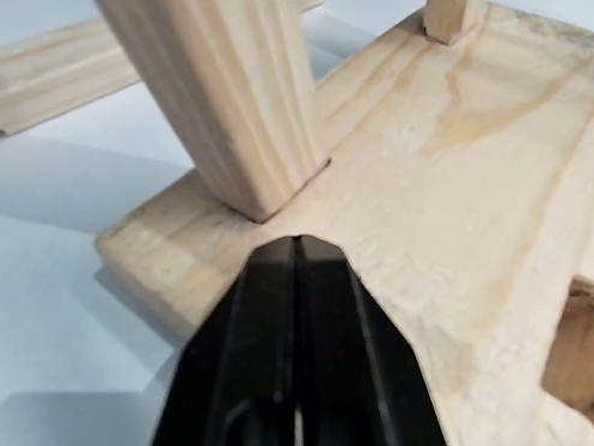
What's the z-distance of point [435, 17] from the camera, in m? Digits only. 0.171
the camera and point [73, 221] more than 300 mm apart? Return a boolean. False
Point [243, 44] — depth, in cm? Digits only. 7.5
